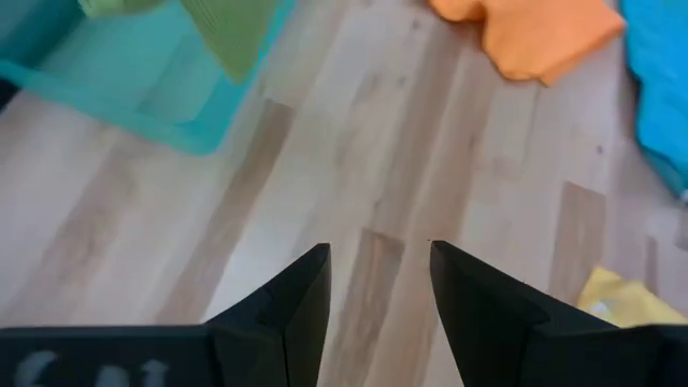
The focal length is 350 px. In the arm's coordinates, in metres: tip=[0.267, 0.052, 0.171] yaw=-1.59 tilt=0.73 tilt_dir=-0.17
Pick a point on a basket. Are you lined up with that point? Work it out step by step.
Basket: pixel (130, 86)
Where the gripper would land if it went straight down: (331, 301)
Offset right in the image ≈ -0.179 m
Offset up in the image ≈ 0.176 m
Image right, in the arm's axes = (cos(yaw), sin(yaw)) = (cos(-1.59), sin(-1.59)) = (-0.019, -1.000)
Image up, in the arm's axes = (-sin(yaw), cos(yaw)) = (1.000, -0.019)
Move = offset right × image right + offset up × image up = -0.179 × (-0.019, -1.000) + 0.176 × (1.000, -0.019) = (0.179, 0.176) m
Goal = tip + move = (0.267, 0.052) + (0.179, 0.176) = (0.446, 0.228) m
Distance to move = √(0.179² + 0.176²) = 0.251 m
Lined up (within 0.02 m)? 0.251 ≥ 0.02, so no
